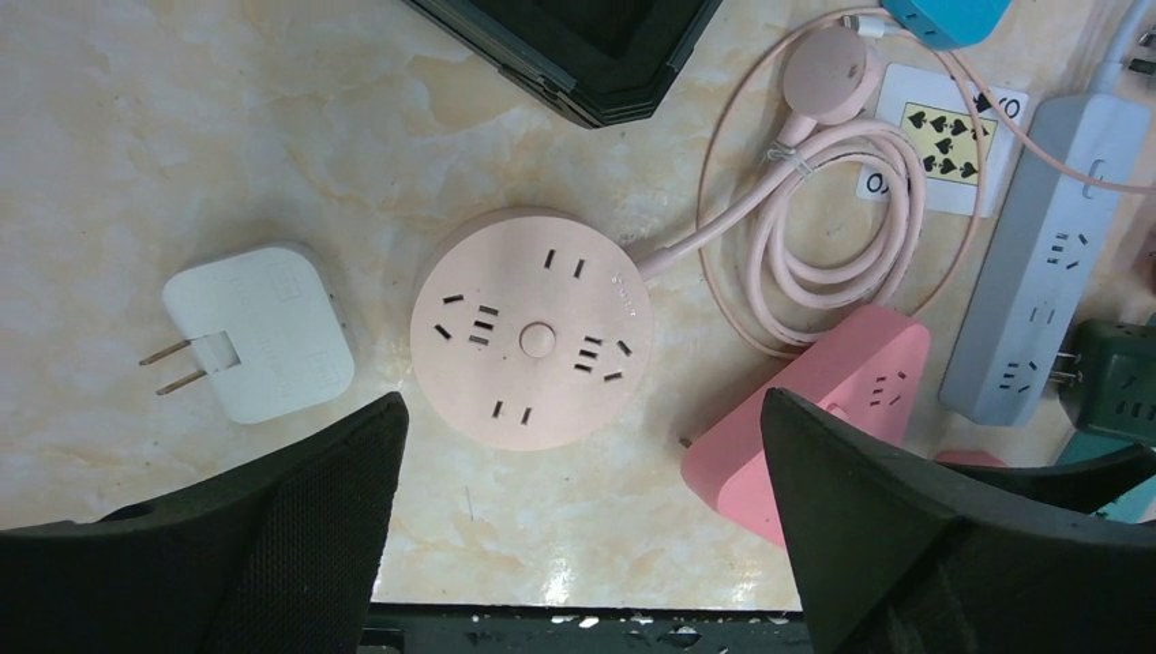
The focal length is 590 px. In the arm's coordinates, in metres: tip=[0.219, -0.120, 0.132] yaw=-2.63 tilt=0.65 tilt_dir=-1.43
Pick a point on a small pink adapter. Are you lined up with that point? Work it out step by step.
Small pink adapter: pixel (856, 374)
Going straight down, the gripper lands at: (525, 317)
Offset right in the picture ~ 0.149 m
Offset up in the picture ~ -0.033 m
Picture right, in the arm's axes = (cos(yaw), sin(yaw)) = (cos(-2.63), sin(-2.63)) = (-0.872, -0.490)
Picture up, in the arm's axes = (-sin(yaw), cos(yaw)) = (0.490, -0.872)
Move = offset right * picture right + offset up * picture up = 0.149 * (-0.872, -0.490) + (-0.033) * (0.490, -0.872) = (-0.146, -0.044) m
Goal = tip + move = (0.219, -0.120) + (-0.146, -0.044) = (0.073, -0.164) m
Length of the move = sqrt((-0.146)**2 + (-0.044)**2) = 0.152 m
Lined up (within 0.02 m)? 0.152 >= 0.02, so no
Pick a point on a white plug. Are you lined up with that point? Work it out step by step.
White plug: pixel (251, 305)
Going straight down, the gripper lands at: (525, 317)
Offset right in the picture ~ -0.100 m
Offset up in the picture ~ 0.007 m
Picture right, in the arm's axes = (cos(yaw), sin(yaw)) = (cos(-2.63), sin(-2.63)) = (-0.872, -0.490)
Picture up, in the arm's axes = (-sin(yaw), cos(yaw)) = (0.490, -0.872)
Move = offset right * picture right + offset up * picture up = -0.100 * (-0.872, -0.490) + 0.007 * (0.490, -0.872) = (0.091, 0.043) m
Goal = tip + move = (0.219, -0.120) + (0.091, 0.043) = (0.310, -0.077) m
Length of the move = sqrt(0.091**2 + 0.043**2) = 0.101 m
Lined up (within 0.02 m)? 0.101 >= 0.02, so no
